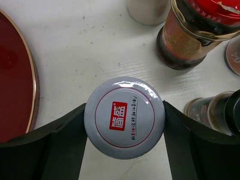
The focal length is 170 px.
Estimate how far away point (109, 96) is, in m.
0.12
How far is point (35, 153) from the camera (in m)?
0.06
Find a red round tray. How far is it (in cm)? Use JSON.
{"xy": [10, 74], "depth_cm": 22.4}
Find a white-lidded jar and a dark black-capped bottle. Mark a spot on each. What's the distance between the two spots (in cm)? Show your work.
White-lidded jar: at (124, 117), depth: about 11.8 cm
Dark black-capped bottle: at (234, 113), depth: about 11.5 cm
Offset across the image: about 7.5 cm
Depth offset = 11.8 - 11.5 = 0.3 cm
Distance = sqrt(offset across the image^2 + depth offset^2) = sqrt(7.5^2 + 0.3^2) = 7.5 cm
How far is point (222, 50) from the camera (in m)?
0.23
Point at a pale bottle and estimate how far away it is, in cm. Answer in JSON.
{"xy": [148, 1], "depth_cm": 18.8}
